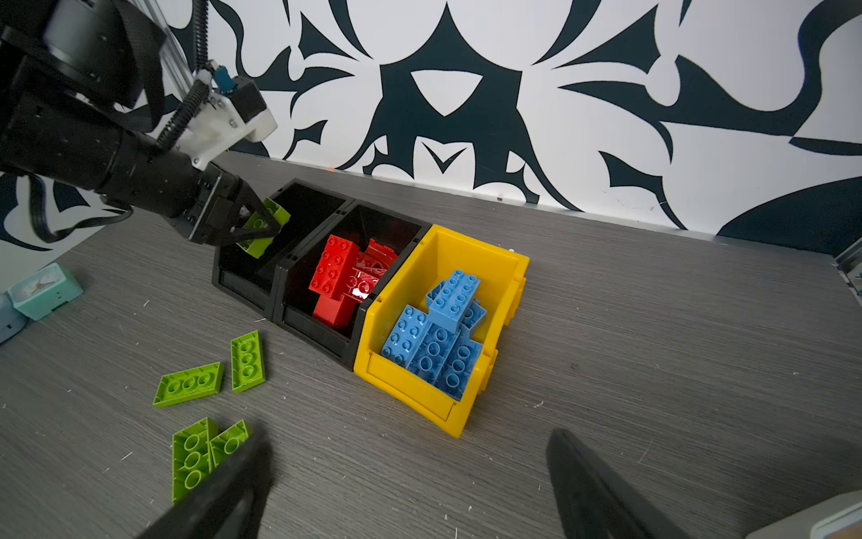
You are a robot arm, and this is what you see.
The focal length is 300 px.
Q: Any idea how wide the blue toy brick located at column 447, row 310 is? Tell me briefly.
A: About 3.4cm, judging by the image.
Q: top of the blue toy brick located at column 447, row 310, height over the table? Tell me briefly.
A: Its top is 7.6cm up.
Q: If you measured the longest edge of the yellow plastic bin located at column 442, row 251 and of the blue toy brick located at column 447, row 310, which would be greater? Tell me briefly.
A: It'd be the yellow plastic bin.
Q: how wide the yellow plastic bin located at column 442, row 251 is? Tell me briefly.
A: Approximately 12.4cm.
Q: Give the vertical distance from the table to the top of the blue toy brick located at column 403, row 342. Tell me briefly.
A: Its top is 5.2cm up.
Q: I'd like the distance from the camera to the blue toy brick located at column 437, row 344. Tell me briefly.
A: About 30.8cm from the camera.
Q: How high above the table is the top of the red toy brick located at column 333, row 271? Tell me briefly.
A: It reaches 9.7cm.
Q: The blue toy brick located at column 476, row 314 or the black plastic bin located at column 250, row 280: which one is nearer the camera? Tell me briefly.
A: The blue toy brick, it seems.
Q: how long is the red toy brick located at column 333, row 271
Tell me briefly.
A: My estimate is 6.3cm.
